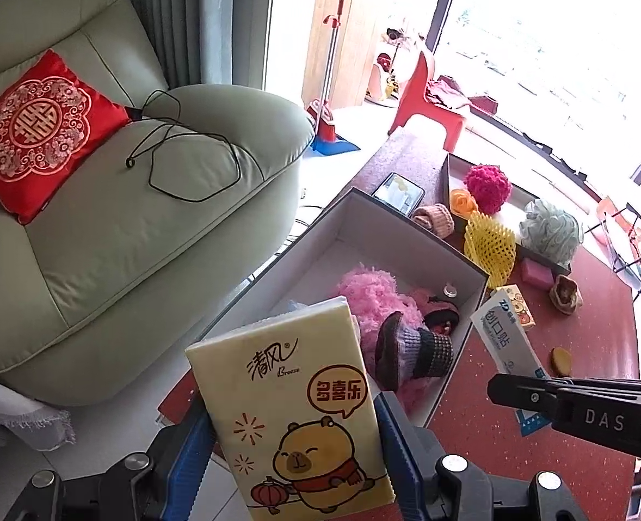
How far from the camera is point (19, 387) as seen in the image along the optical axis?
0.426 metres

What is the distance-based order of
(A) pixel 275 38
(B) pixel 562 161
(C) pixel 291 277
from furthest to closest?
1. (B) pixel 562 161
2. (A) pixel 275 38
3. (C) pixel 291 277

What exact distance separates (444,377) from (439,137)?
1751mm

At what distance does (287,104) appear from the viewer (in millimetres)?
815

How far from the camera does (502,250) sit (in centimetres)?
50.7

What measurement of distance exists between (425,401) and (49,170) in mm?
885

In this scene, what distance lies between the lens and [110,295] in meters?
0.538

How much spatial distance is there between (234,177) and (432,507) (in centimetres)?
71.2

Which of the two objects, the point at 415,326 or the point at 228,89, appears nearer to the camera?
the point at 415,326

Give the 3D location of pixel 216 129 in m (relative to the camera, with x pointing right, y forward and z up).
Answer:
(-0.241, 0.742, 0.322)

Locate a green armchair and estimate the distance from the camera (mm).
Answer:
(119, 243), 548 mm

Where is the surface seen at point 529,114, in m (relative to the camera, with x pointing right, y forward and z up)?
(1.630, 2.086, 1.206)

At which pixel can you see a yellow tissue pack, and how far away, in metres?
(293, 412), 0.094 metres

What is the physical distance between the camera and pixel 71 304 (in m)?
0.472

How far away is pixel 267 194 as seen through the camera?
2.691 ft

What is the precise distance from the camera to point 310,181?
1.442 m

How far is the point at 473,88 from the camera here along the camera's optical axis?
212.8cm

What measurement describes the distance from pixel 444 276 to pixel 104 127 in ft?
2.849

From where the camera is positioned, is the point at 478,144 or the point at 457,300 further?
the point at 478,144
